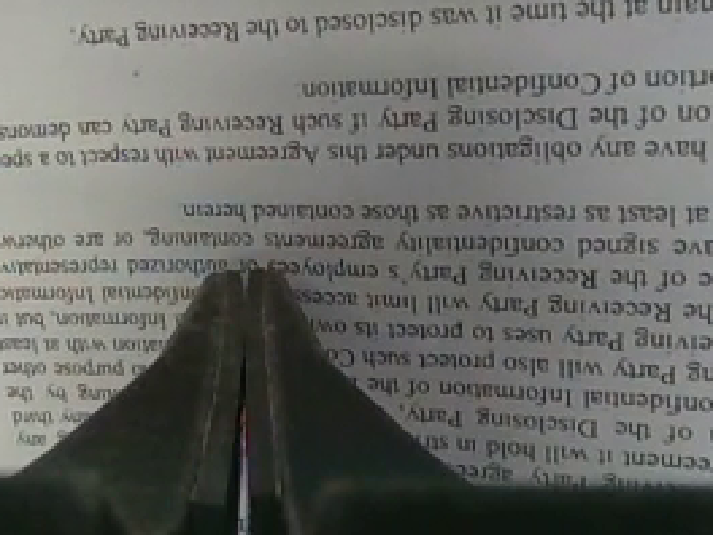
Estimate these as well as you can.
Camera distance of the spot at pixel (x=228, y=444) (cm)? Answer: 9.0 centimetres.
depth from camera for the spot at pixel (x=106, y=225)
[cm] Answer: 15.4 centimetres.
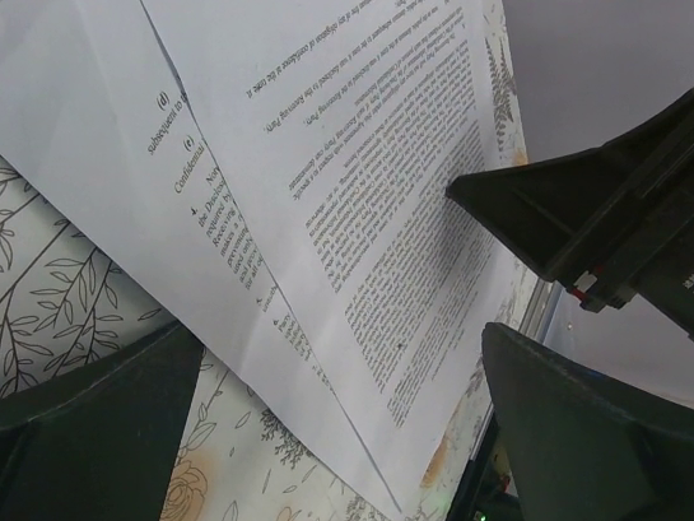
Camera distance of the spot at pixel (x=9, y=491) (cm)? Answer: 6.5 centimetres.
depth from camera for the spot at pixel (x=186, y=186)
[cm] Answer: 14.2 centimetres.
